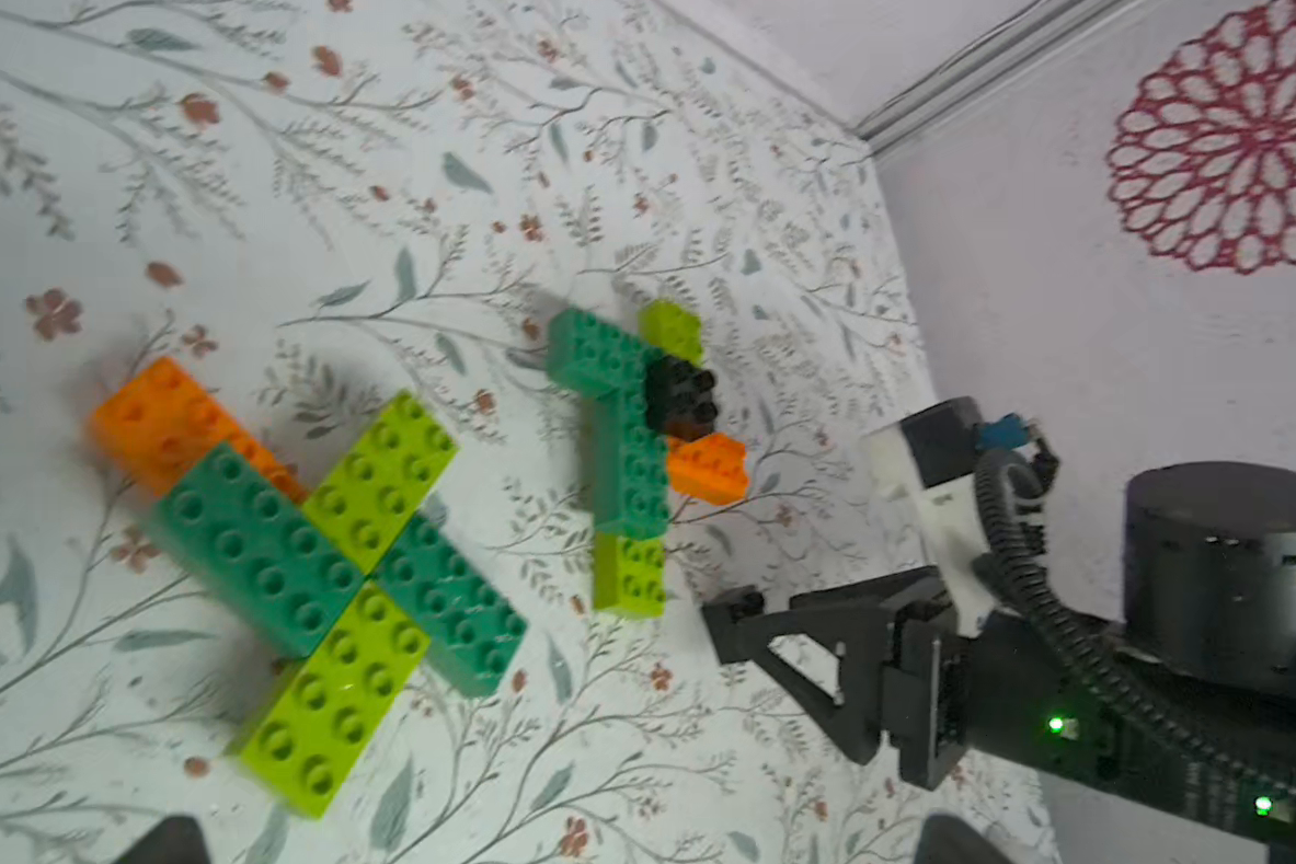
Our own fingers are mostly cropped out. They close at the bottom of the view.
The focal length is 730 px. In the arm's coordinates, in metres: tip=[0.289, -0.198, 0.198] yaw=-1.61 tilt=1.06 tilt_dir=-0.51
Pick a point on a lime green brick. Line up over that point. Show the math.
Lime green brick: at (305, 747)
Spot straight below the gripper: (182, 814)
Error right in the picture ≈ 0.022 m
Error up in the picture ≈ 0.018 m
Picture right, in the arm's axes = (cos(yaw), sin(yaw)) = (cos(-1.61), sin(-1.61)) = (-0.039, -0.999)
Picture up, in the arm's axes = (-sin(yaw), cos(yaw)) = (0.999, -0.039)
Move = error right · picture right + error up · picture up = 0.022 · (-0.039, -0.999) + 0.018 · (0.999, -0.039) = (0.017, -0.023) m
New position = tip + move = (0.289, -0.198) + (0.017, -0.023) = (0.306, -0.221) m
Distance to move = √(0.017² + (-0.023)²) = 0.029 m
Lined up to begin with (within 0.02 m)? 0.029 ≥ 0.02, so no
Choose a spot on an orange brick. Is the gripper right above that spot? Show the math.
Orange brick: at (158, 427)
Spot straight below the gripper: (182, 814)
Error right in the picture ≈ -0.034 m
Error up in the picture ≈ 0.109 m
Picture right, in the arm's axes = (cos(yaw), sin(yaw)) = (cos(-1.61), sin(-1.61)) = (-0.039, -0.999)
Picture up, in the arm's axes = (-sin(yaw), cos(yaw)) = (0.999, -0.039)
Move = error right · picture right + error up · picture up = -0.034 · (-0.039, -0.999) + 0.109 · (0.999, -0.039) = (0.110, 0.030) m
New position = tip + move = (0.289, -0.198) + (0.110, 0.030) = (0.399, -0.168) m
Distance to move = √(0.110² + 0.030²) = 0.114 m
Lined up (within 0.02 m)? 0.114 ≥ 0.02, so no
